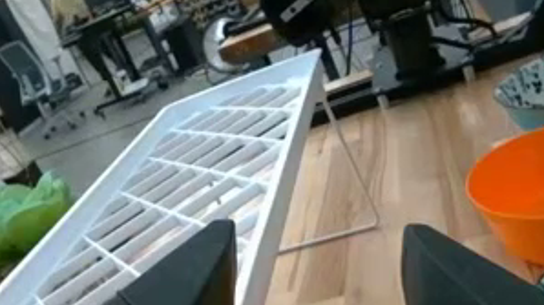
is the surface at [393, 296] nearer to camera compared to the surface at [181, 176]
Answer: no
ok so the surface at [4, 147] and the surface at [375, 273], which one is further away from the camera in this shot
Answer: the surface at [4, 147]
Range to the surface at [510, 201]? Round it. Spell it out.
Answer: forty-three centimetres
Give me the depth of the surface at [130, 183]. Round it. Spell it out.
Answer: thirty-seven centimetres
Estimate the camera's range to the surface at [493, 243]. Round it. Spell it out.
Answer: forty-one centimetres
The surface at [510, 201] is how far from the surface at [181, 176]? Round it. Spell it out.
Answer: twenty-five centimetres
